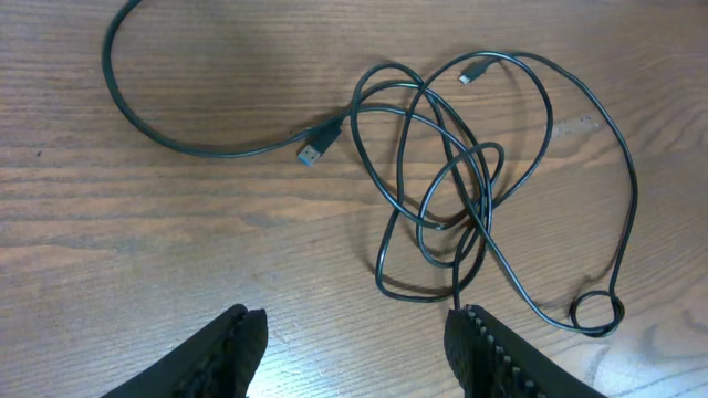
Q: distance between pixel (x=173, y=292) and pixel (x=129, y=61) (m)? 0.160 meters.
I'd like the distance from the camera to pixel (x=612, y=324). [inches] 13.8 inches.
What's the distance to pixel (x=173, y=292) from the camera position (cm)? 23.4 centimeters.
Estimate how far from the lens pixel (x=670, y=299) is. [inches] 15.6 inches.
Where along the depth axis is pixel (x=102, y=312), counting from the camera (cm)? 21.9 centimeters.
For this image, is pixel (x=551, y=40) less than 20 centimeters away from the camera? No.
